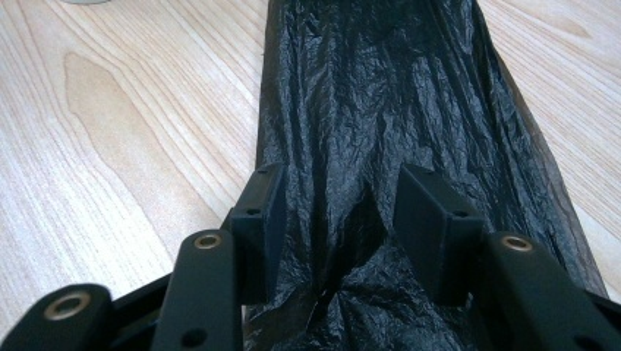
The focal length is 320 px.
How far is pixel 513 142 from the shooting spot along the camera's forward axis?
0.14m

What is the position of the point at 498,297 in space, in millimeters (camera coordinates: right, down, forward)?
(35, 23, 59)

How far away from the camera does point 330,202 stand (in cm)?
12.6

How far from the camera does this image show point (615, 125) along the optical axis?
0.15 m

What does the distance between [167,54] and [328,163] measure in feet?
0.31

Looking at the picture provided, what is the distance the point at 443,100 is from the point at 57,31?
188mm

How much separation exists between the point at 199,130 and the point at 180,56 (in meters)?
0.04

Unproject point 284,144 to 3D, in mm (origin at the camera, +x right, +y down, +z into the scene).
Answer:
(-10, -13, 134)

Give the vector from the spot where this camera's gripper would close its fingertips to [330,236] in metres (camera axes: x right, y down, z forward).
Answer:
(-0.001, 0.017, 0.009)

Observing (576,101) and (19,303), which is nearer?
(19,303)

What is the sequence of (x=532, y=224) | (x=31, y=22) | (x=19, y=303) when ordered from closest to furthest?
(x=19, y=303) → (x=532, y=224) → (x=31, y=22)

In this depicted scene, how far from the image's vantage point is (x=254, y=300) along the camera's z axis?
0.08 meters

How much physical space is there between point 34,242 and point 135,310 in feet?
0.28

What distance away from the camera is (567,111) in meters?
0.15

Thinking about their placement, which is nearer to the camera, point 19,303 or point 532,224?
point 19,303

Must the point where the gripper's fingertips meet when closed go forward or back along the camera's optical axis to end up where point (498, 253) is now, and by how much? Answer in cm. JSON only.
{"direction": "back", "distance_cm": 5.0}

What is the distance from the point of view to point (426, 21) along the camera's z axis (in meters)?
0.16

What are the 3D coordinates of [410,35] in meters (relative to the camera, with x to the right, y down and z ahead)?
(0.051, -0.070, 0.160)

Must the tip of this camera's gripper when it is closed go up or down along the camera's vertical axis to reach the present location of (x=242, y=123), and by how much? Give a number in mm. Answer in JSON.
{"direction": "up", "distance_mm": 29}

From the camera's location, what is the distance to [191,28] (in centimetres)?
16.0

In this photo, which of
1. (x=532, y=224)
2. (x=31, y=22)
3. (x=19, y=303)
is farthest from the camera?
(x=31, y=22)

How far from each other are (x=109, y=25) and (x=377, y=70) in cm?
13.5

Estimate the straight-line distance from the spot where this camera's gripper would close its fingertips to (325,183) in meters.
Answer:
0.02

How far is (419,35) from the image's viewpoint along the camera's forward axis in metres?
0.16

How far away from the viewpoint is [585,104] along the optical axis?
156 millimetres

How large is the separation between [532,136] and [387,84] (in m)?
0.07

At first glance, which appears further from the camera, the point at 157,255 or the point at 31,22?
the point at 31,22
